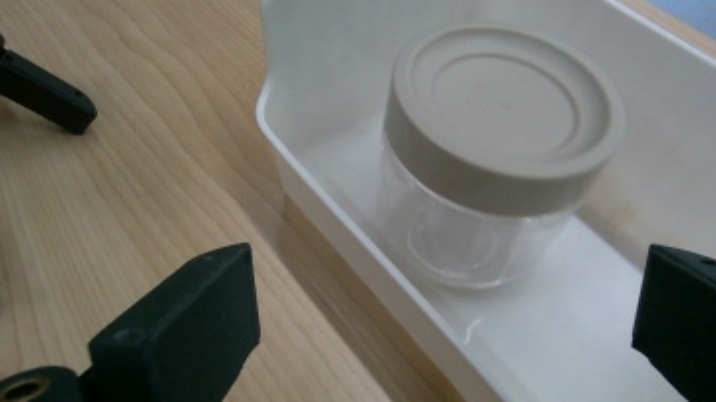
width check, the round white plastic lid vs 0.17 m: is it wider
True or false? false
